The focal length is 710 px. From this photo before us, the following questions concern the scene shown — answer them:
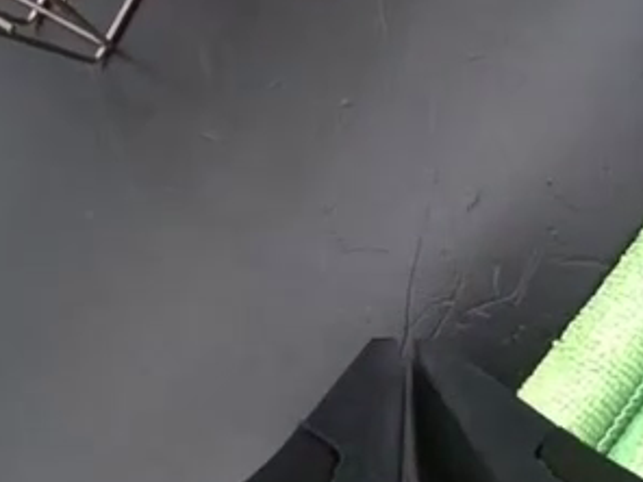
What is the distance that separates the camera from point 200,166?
19.7 centimetres

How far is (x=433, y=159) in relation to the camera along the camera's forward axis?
0.18 m

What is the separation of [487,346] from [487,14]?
8.6cm

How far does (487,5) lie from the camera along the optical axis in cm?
18.3

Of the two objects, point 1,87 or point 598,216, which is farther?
point 1,87

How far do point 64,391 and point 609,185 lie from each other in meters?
0.16

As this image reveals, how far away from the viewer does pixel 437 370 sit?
0.300 ft

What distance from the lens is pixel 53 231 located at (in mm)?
204

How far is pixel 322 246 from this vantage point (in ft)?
0.61

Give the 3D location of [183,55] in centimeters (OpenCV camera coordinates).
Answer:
(-3.9, -5.2, 20.1)

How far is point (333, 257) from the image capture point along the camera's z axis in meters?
0.19

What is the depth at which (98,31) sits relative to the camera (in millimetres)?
203

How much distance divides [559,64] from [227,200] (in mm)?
94

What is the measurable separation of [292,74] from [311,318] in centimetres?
6.6

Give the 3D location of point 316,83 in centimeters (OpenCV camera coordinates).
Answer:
(-0.1, -4.3, 19.1)

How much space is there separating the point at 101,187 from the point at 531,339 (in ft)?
0.41

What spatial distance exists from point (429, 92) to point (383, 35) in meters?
0.02

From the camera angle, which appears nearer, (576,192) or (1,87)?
(576,192)

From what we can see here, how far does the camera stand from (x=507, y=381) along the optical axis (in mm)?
174

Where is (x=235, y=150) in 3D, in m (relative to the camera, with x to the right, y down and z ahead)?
(-0.023, -0.025, 0.195)
